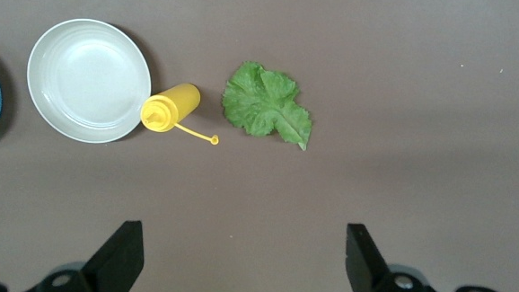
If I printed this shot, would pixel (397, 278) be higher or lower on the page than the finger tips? lower
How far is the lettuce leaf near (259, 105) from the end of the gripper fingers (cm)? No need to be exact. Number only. 40
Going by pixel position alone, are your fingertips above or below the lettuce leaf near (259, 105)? below
